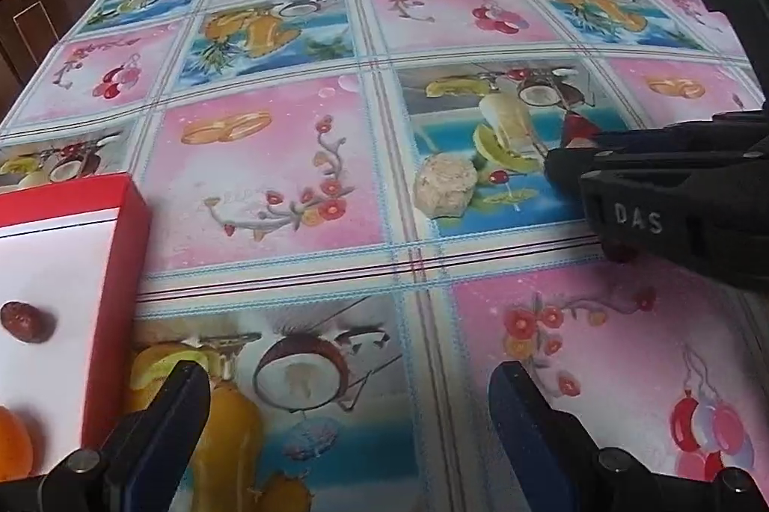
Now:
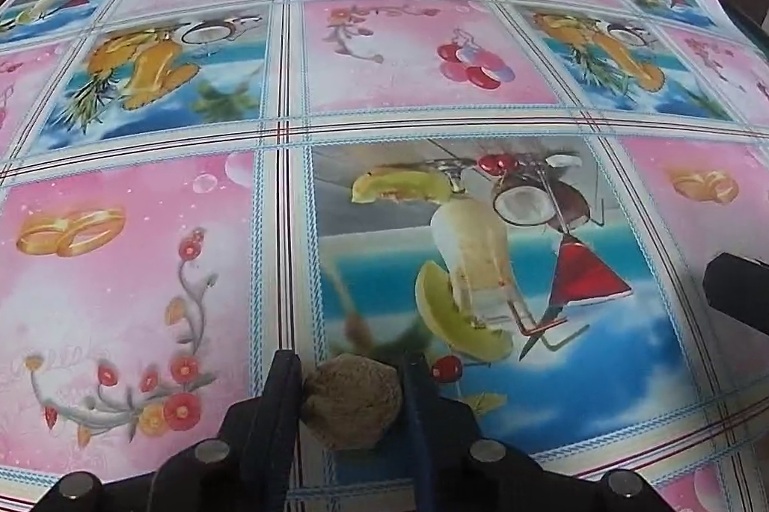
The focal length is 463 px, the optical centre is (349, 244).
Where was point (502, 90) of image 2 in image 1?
[520, 34]
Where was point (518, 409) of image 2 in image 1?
[545, 198]
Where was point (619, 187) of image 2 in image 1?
[605, 86]
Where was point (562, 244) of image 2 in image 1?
[566, 115]
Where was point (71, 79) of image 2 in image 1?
[193, 44]
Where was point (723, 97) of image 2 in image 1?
[699, 35]
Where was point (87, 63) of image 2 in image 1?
[203, 33]
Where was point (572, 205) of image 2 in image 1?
[572, 95]
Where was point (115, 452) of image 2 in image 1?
[285, 239]
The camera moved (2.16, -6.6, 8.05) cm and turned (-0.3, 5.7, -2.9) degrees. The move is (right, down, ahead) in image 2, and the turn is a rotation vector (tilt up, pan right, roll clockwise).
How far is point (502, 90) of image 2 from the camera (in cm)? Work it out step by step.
Match in image 1: (520, 34)
Lens distortion: too large to triangulate
Depth by eye ≈ 21.0 cm
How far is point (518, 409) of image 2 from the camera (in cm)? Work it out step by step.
Match in image 1: (545, 198)
Lens distortion: too large to triangulate
Depth by eye ≈ 12.1 cm
